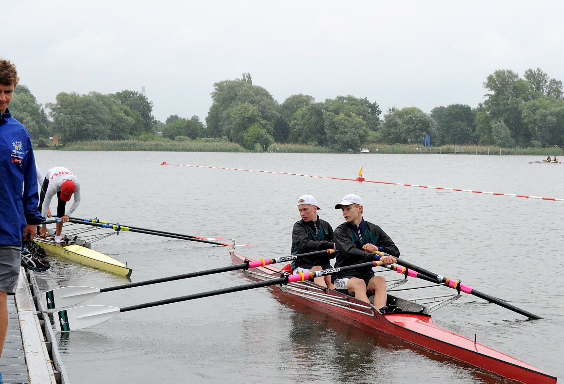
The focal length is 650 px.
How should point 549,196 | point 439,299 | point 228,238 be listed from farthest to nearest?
point 549,196
point 228,238
point 439,299

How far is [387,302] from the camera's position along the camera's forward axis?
26.6 feet

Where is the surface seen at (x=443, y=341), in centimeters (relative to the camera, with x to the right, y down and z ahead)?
(166, 154, 694)

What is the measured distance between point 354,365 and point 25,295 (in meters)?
3.64

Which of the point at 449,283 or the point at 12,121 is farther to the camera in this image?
the point at 449,283

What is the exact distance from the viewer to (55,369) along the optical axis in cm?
500

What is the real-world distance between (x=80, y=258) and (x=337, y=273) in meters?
5.80

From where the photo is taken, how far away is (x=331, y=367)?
6752 millimetres

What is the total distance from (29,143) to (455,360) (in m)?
4.85

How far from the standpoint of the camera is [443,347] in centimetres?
695

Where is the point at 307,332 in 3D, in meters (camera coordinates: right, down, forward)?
(0.31, 1.70, 8.05)

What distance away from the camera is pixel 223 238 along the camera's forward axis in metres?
15.2

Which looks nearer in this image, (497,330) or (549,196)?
(497,330)

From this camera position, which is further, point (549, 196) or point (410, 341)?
point (549, 196)

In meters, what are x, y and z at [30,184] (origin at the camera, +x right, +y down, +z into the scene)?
(-1.59, -0.04, 4.06)

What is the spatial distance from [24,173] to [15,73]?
62 cm

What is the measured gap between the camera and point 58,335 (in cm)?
734

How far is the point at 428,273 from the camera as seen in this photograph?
7.71 m

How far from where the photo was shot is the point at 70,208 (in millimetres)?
11102

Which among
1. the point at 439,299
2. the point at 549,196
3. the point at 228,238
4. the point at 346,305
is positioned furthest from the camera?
the point at 549,196

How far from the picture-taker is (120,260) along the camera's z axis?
506 inches

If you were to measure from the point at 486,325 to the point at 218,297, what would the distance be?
3853 millimetres

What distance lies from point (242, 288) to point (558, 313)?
4913mm
